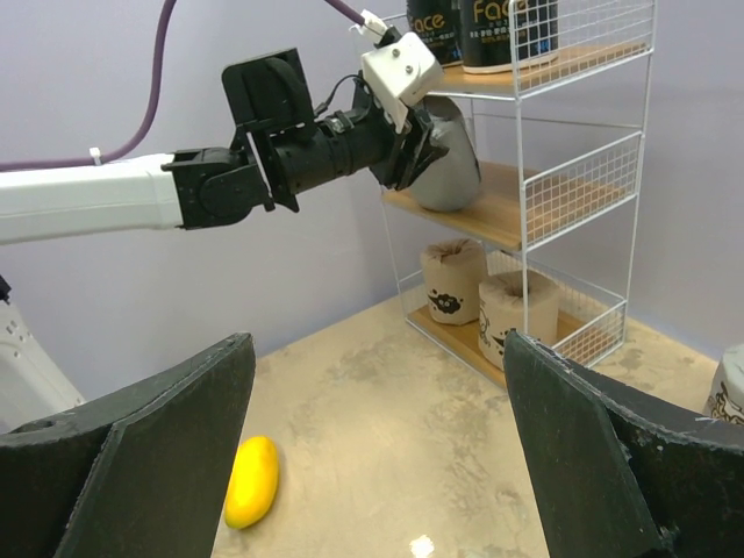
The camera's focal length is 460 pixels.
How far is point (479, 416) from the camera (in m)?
0.620
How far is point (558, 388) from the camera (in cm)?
10.2
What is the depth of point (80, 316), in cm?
71.1
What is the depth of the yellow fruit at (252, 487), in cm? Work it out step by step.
Actual span ≈ 11.2 cm
Edge pixels: (242, 528), (265, 437)
Span in the image = √((265 − 242)² + (528 − 437)²) = 94 px
Distance from the camera = focal length × actual span ÷ span in the image = 460 × 11.2 ÷ 94 = 54.8 cm
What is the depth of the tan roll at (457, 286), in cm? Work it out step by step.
Actual span ≈ 14.2 cm
Edge pixels: (449, 241), (464, 323)
Span in the image = √((464 − 449)² + (323 − 241)²) = 83 px
Distance from the camera = focal length × actual span ÷ span in the image = 460 × 14.2 ÷ 83 = 78.7 cm
